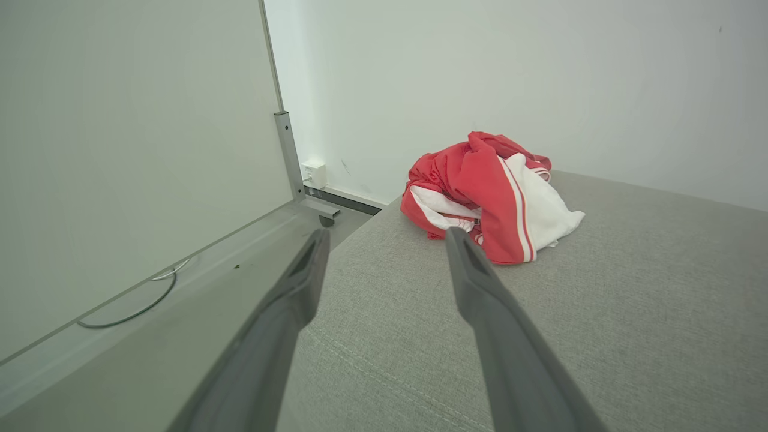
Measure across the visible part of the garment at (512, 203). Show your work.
Actual size ≈ 21.3 cm
Edges: (414, 165), (574, 228)
Size in pixels = √((574 − 414)² + (228 − 165)²) = 172 px
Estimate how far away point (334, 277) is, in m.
0.34
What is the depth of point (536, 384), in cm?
5.9
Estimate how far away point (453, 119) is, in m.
0.74
